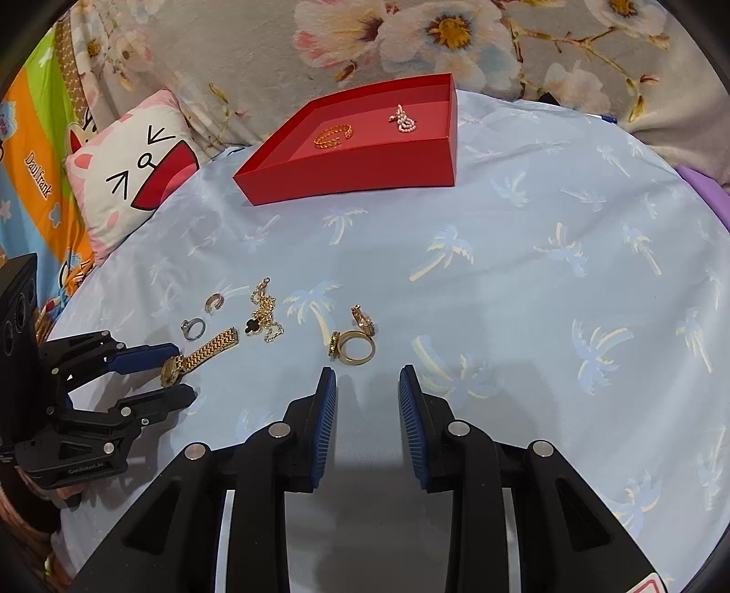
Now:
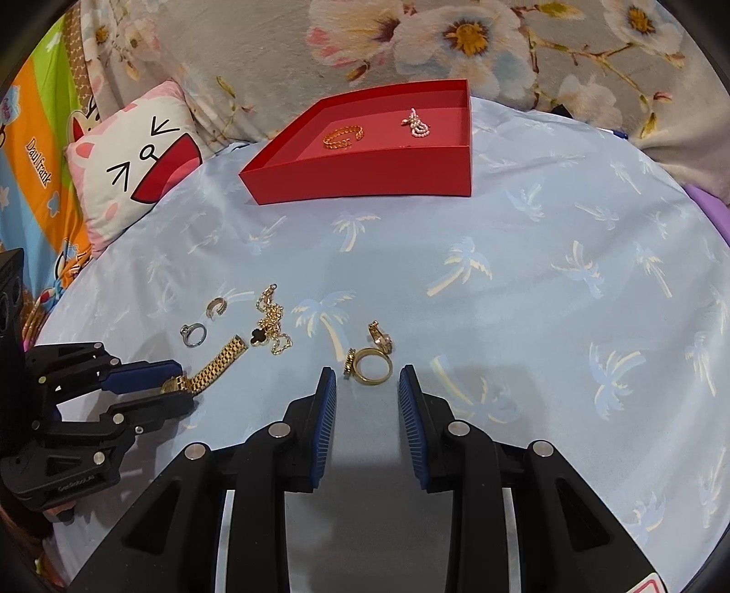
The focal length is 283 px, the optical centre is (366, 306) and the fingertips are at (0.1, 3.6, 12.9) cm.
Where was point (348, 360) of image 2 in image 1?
[332, 342]
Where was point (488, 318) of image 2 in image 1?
[470, 299]
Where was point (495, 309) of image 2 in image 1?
[477, 291]
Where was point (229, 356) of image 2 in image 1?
[224, 342]
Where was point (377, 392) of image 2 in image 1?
[361, 372]
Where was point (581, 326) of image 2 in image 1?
[563, 304]
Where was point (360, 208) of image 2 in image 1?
[349, 203]
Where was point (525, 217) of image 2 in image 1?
[509, 203]
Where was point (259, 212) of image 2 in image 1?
[256, 212]
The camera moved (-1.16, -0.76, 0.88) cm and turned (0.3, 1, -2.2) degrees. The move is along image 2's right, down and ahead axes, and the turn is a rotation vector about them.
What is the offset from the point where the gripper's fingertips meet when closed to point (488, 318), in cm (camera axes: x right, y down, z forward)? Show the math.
Same point in image 1: (470, 299)
Lens distortion: too large to triangulate
Estimated depth: about 14.6 cm
Right of the camera: about 6.7 cm
Down from the camera: about 0.7 cm
From the fingertips = (right, down, depth) - fingertips = (6.7, 0.7, 14.6) - (0.1, 3.6, 12.9) = (6.6, -2.9, 1.7) cm
Would closing now pinch that exact spot? no
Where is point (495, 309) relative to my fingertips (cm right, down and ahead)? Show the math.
Same point in image 1: (477, 291)
Lens distortion: too large to triangulate
Estimated depth: about 14.9 cm
Right of the camera: about 7.3 cm
Down from the camera: about 0.2 cm
From the fingertips = (right, down, depth) - fingertips = (7.3, 0.2, 14.9) - (0.1, 3.6, 12.9) = (7.2, -3.4, 2.0) cm
Would closing now pinch that exact spot? no
